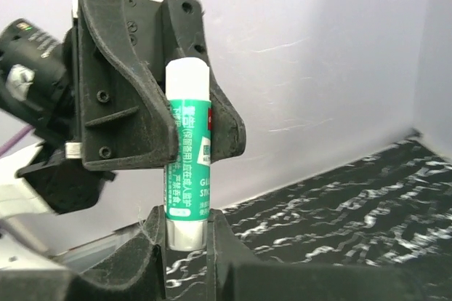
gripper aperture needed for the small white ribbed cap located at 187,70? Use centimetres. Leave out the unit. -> 1.7
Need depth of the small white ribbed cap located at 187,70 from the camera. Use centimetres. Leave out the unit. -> 12.2
